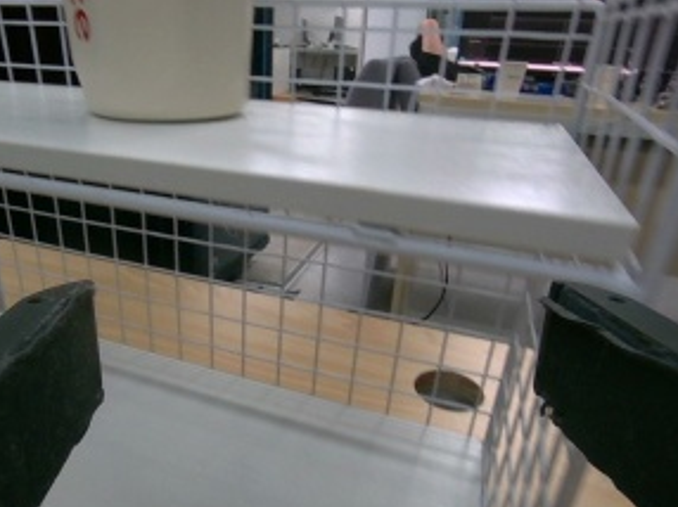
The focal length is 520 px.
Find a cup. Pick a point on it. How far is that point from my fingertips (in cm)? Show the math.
Where the fingertips would meet: pixel (314, 302), depth ≈ 11.2 cm
Cup: pixel (160, 48), depth ≈ 18.4 cm
Ahead = object depth - fingertip depth = 18.4 - 11.2 = 7.2 cm
Right of the fingertips ≈ -5.0 cm
Down from the fingertips ≈ -8.7 cm
Straight-line distance = √(ahead² + right² + down²) = √(7.2² + (-5.0)² + (-8.7)²) = 12.4 cm
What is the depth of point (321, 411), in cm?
32.4
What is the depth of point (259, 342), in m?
0.41
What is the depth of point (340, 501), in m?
0.26
